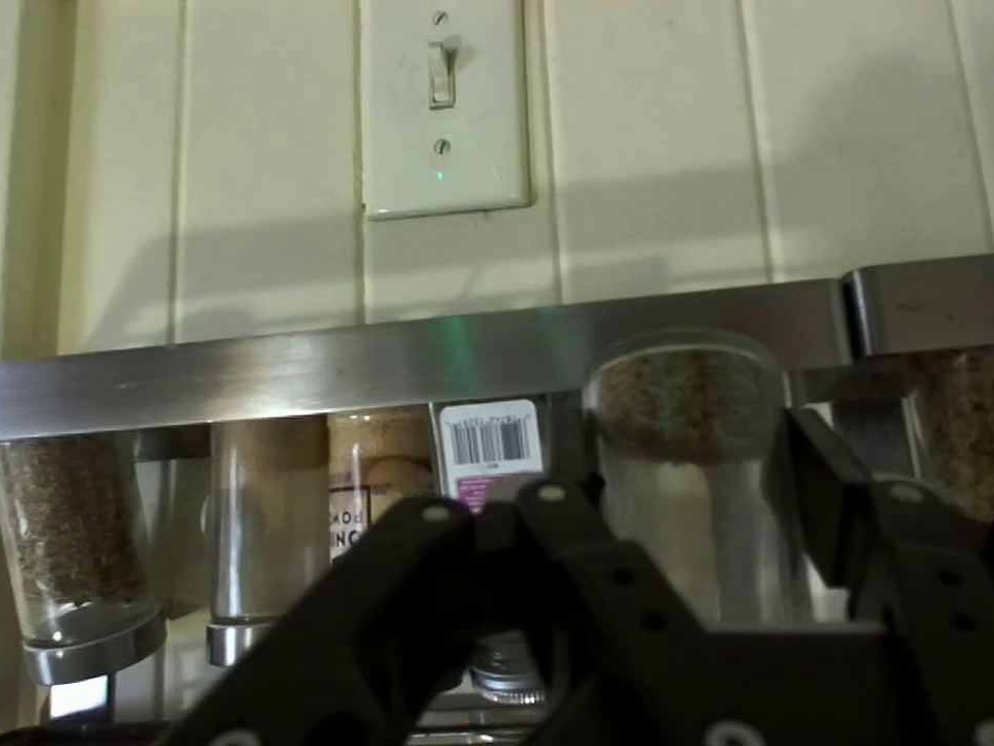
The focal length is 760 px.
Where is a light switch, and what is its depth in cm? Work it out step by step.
Pixel: (440, 48)
Endpoints: (362, 110), (525, 106)
Size in the image = sqrt((525 - 362)^2 + (110 - 106)^2) = 163 px
Actual size: about 7.1 cm
Distance = focal length * actual size / size in the image = 760 * 7.1 / 163 = 33.1 cm
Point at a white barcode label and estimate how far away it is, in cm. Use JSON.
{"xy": [487, 431], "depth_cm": 23.1}
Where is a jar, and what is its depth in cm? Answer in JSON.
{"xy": [63, 478], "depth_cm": 25.5}
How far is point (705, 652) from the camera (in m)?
0.081
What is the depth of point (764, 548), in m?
0.157
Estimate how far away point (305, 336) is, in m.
0.221
